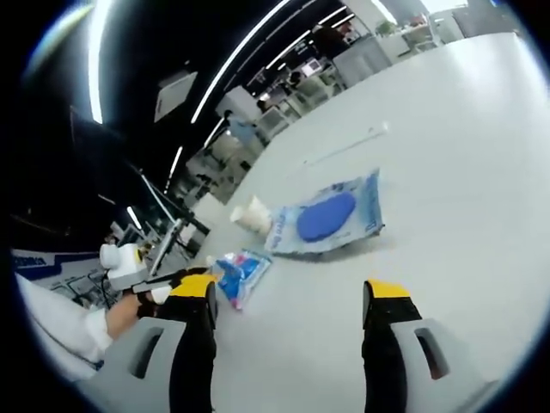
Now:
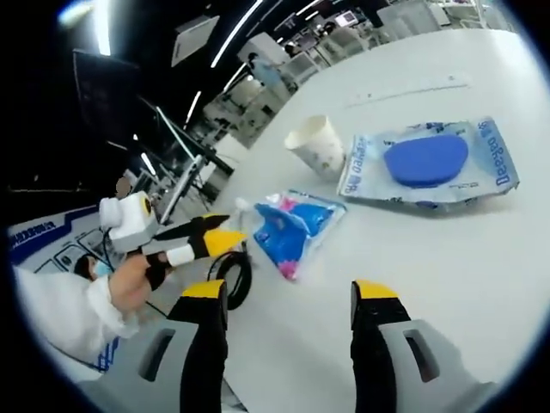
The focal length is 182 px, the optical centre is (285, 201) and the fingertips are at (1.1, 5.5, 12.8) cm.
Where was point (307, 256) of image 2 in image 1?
[246, 294]
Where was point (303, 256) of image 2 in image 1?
[243, 294]
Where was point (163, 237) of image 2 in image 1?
[152, 282]
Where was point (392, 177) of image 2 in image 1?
[299, 235]
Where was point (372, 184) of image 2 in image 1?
[288, 241]
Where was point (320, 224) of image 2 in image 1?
[252, 272]
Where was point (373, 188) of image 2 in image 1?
[288, 244]
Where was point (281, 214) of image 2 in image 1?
[233, 267]
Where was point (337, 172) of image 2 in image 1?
[265, 235]
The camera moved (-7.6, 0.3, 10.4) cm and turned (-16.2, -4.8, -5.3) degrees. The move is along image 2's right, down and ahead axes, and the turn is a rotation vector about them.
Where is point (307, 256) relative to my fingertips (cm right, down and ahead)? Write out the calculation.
Match in image 1: (246, 294)
Lens distortion: too large to triangulate
Estimated depth ≈ 20.6 cm
Right of the camera ≈ 2.7 cm
Down from the camera ≈ 6.5 cm
From the fingertips = (right, down, depth) − fingertips = (2.7, 6.5, 20.6) − (1.1, 5.5, 12.8) = (1.6, 1.0, 7.8) cm
Between the fingers? no
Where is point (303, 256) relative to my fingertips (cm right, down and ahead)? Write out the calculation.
Match in image 1: (243, 294)
Lens distortion: too large to triangulate
Estimated depth ≈ 18.8 cm
Right of the camera ≈ 2.0 cm
Down from the camera ≈ 5.9 cm
From the fingertips = (right, down, depth) − fingertips = (2.0, 5.9, 18.8) − (1.1, 5.5, 12.8) = (0.9, 0.4, 6.0) cm
Between the fingers? no
